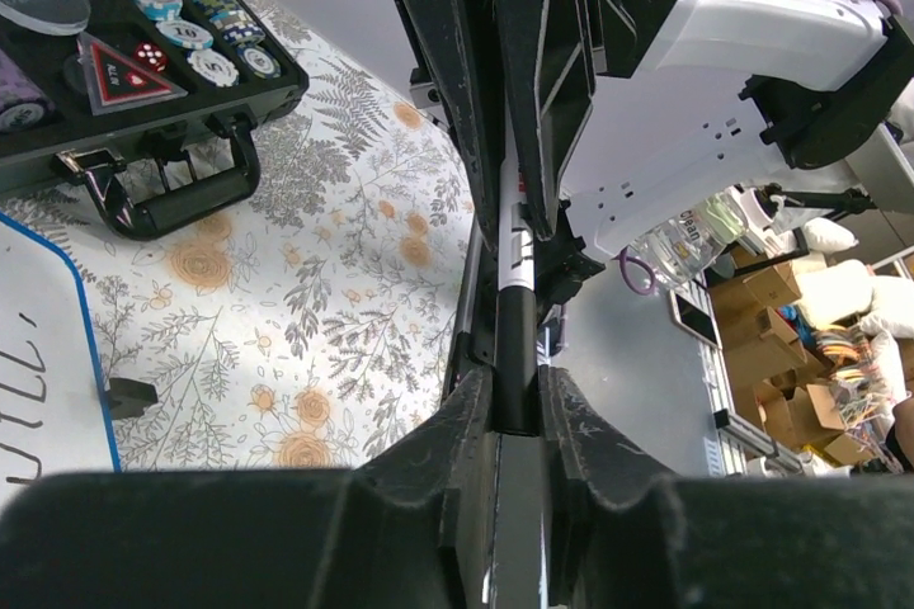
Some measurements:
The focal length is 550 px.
fingertip plane to the whiteboard at (50, 424): 4.7 centimetres.
the whiteboard at (50, 424) sideways correction: Left: 23.7 centimetres.
